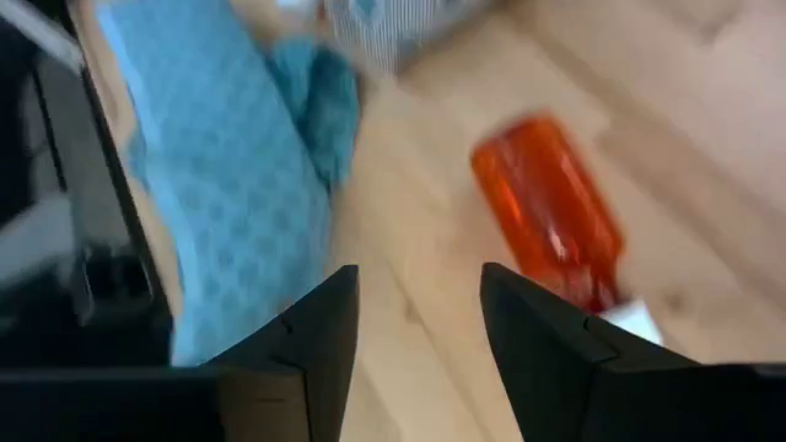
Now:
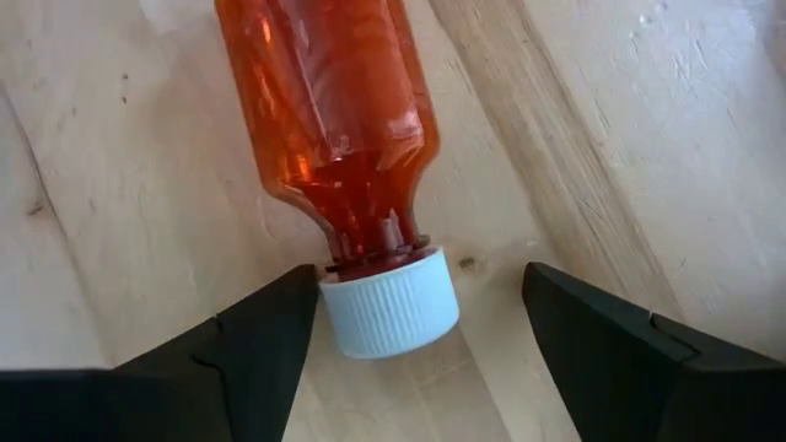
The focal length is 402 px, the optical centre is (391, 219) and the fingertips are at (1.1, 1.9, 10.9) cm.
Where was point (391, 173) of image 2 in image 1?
[596, 261]
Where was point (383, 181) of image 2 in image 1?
[593, 266]
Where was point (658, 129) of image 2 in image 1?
out of view
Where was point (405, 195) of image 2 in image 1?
[611, 272]
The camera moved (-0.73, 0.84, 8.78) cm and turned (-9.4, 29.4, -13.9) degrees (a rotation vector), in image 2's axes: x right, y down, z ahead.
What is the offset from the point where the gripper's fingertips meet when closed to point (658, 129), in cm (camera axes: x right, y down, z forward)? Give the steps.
Match in image 1: out of view, so can't triangulate
Depth ≈ 11.5 cm
Right of the camera ≈ 7.8 cm
Down from the camera ≈ -2.6 cm
Offset = (right, down, depth) - fingertips = (7.8, -2.6, 11.5) - (1.1, 1.9, 10.9) = (6.7, -4.5, 0.6) cm
If I closed now, would that point be between the fingertips? no
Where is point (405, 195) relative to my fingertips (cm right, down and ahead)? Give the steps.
Match in image 1: (611, 272)
Lens distortion: small
Corrected for the turn = (611, 272) rotated by (9.4, -29.4, 13.9) degrees = (378, 224)
Parallax in y = 224 - 195 = 29 px
Pixels from centre = 224 - 219 = 5 px
Depth = (focal length × move down - pixels from centre × move ahead) / parallax = (402 × 0.84 - 5 × 8.78) / 29 = (337.68 - 43.9) / 29 = 293.78 / 29 = 10.1 cm
Right of the camera = (x - centre x) × depth / focal length = (405 - 391) × 10.1 / 402 = 0.4 cm
Down from the camera = (y - centre y) × depth / focal length = (195 - 219) × 10.1 / 402 = -0.6 cm
Offset = (right, down, depth) - fingertips = (0.4, -0.6, 10.1) - (1.1, 1.9, 10.9) = (-0.7, -2.5, -0.8) cm
If I closed now, would that point be between the fingertips? no
